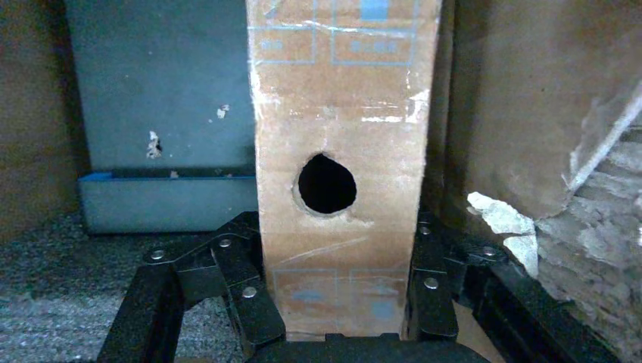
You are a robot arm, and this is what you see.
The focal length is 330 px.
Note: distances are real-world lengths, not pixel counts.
Operator: What's the distance between pixel (271, 319) and pixel (266, 336)?
Robot: Somewhere around 0.6 cm.
Operator: What's the depth of pixel (266, 336) in this frame?
Robot: Looks like 7.6 cm.
Operator: Looking at this photo, what's the depth of pixel (271, 319)?
Robot: 8.1 cm from the camera.
Operator: Estimate the camera's range to pixel (260, 324).
Robot: Depth: 8.0 cm.
